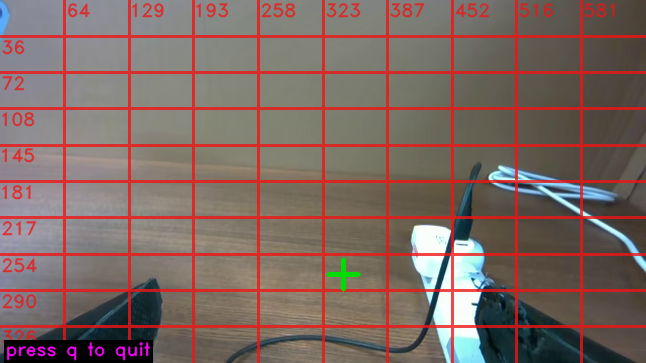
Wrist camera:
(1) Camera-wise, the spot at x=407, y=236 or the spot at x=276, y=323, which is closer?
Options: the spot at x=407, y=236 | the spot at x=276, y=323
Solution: the spot at x=276, y=323
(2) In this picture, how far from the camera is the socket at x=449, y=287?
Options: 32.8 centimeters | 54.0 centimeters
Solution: 32.8 centimeters
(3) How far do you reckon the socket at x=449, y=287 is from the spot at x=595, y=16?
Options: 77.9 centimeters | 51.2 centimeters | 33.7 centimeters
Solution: 51.2 centimeters
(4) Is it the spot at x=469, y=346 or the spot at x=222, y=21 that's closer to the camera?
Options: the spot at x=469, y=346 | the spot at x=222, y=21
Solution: the spot at x=469, y=346
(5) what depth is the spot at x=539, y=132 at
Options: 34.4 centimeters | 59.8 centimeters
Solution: 59.8 centimeters
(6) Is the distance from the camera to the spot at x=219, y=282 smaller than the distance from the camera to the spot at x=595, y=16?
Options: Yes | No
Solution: Yes
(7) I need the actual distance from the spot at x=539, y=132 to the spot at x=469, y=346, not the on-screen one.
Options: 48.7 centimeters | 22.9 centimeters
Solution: 48.7 centimeters
